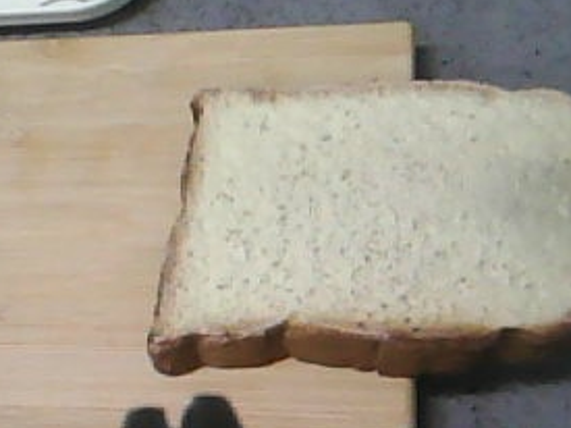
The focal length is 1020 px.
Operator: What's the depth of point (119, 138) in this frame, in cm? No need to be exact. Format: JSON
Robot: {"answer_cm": 38}
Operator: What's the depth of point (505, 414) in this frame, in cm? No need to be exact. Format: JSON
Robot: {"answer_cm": 31}
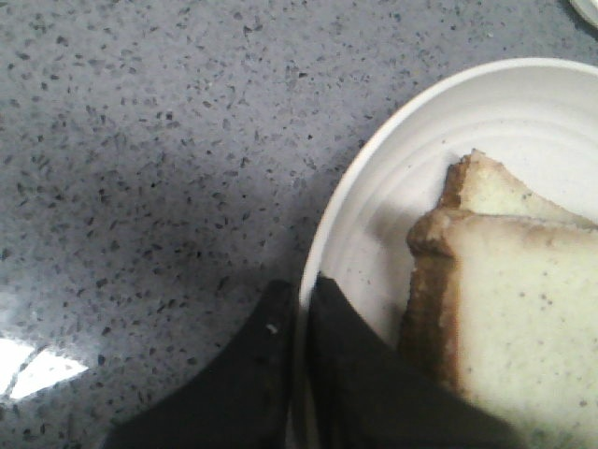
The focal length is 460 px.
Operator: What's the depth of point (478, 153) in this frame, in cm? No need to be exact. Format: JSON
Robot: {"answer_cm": 15}
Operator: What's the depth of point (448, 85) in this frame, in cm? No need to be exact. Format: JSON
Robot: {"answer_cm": 13}
